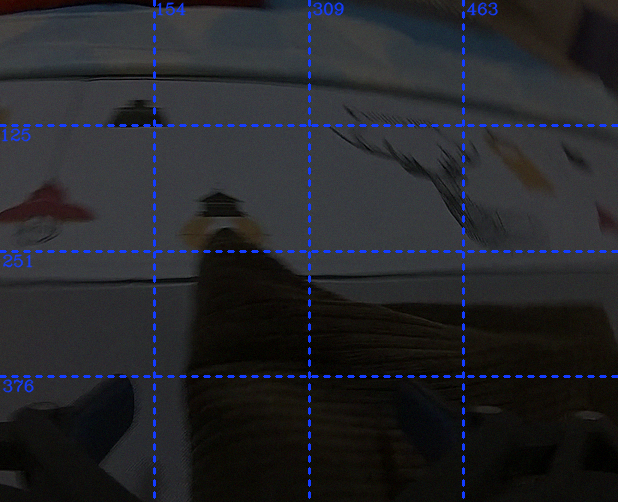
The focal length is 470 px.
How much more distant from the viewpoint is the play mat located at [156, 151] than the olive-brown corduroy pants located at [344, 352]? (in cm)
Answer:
~21.4cm.
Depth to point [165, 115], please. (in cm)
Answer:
~42.8cm.
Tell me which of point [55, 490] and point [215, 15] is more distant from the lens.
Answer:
Point [215, 15].
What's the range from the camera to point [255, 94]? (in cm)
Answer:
~50.3cm.
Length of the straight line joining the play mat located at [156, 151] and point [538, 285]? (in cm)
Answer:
~34.6cm.
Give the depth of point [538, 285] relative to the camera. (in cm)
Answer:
~36.7cm.
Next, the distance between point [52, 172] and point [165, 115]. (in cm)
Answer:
~13.6cm.
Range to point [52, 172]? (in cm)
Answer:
~32.9cm.
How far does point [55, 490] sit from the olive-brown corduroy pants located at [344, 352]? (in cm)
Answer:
~11.8cm.
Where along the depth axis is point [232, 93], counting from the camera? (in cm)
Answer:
~49.5cm.
